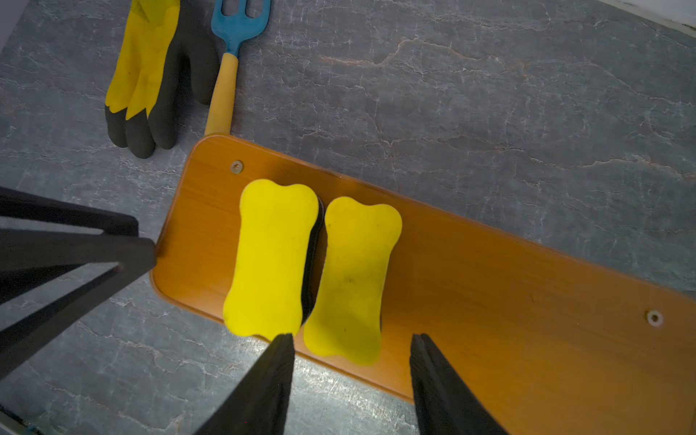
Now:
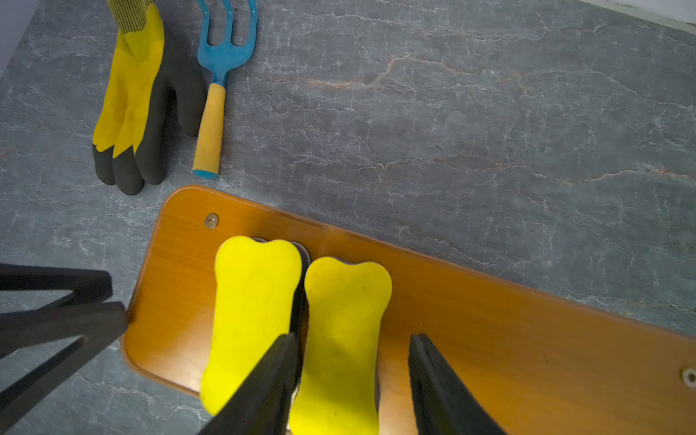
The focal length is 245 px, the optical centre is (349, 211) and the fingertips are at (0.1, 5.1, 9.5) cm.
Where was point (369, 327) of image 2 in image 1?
[379, 259]
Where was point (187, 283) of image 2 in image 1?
[213, 222]
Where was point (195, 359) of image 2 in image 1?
[219, 289]
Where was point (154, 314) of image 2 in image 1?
[182, 249]
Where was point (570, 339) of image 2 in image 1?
[554, 283]
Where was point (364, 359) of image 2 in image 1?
[373, 286]
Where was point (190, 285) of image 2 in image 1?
[215, 223]
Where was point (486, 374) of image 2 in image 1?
[478, 310]
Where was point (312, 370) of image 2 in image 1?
[327, 292]
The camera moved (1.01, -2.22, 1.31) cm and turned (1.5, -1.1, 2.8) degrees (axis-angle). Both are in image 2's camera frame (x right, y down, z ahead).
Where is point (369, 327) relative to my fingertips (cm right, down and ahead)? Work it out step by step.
Same point in image 1: (379, 259)
Lens distortion: small
Corrected for the turn = (379, 259) rotated by (-1.5, 1.1, -2.8) degrees = (386, 264)
Shift in y = 264 - 327 = -63 px
Pixels from centre = 264 - 211 = 53 px
Depth = (focal length · move down - pixels from centre · move ahead) / shift = (245 · (-2.22) - 53 · 1.31) / (-63) = (-543.9 - 69.43) / (-63) = -613.33 / (-63) = 9.7 cm
Right of the camera ≈ 0.8 cm
Down from the camera ≈ 4.3 cm
From the fingertips = (right, down, depth) - fingertips = (0.8, 4.3, 9.7) - (0.1, 5.1, 9.5) = (0.7, -0.8, 0.2) cm
Between the fingers? maybe
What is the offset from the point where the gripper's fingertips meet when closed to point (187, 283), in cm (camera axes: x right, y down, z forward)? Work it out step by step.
Same point in image 1: (213, 222)
Lens distortion: small
Corrected for the turn = (213, 222) rotated by (-1.5, 1.1, -2.8) degrees = (220, 235)
Shift in y = 235 - 283 = -48 px
Pixels from centre = 235 - 211 = 24 px
Depth = (focal length · move down - pixels from centre · move ahead) / shift = (245 · (-2.22) - 24 · 1.31) / (-48) = (-543.9 - 31.44) / (-48) = -575.34 / (-48) = 12.0 cm
Right of the camera ≈ -8.0 cm
Down from the camera ≈ 3.3 cm
From the fingertips = (right, down, depth) - fingertips = (-8.0, 3.3, 12.0) - (0.1, 5.1, 9.5) = (-8.1, -1.8, 2.5) cm
Between the fingers? no
